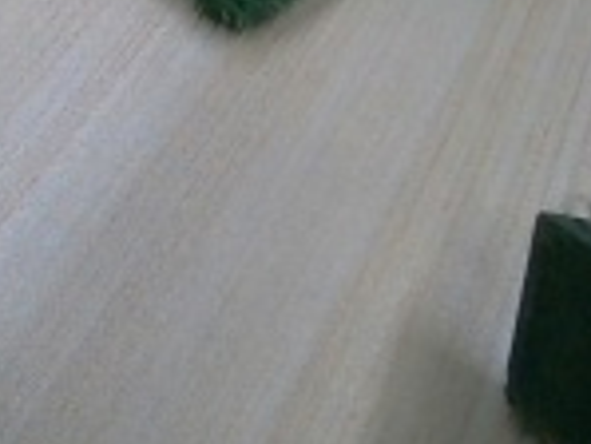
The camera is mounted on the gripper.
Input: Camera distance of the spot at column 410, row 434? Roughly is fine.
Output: 107 millimetres.
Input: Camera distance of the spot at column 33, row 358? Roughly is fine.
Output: 101 millimetres.
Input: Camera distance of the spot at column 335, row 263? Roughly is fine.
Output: 115 millimetres.
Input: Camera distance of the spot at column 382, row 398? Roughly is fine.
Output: 109 millimetres.
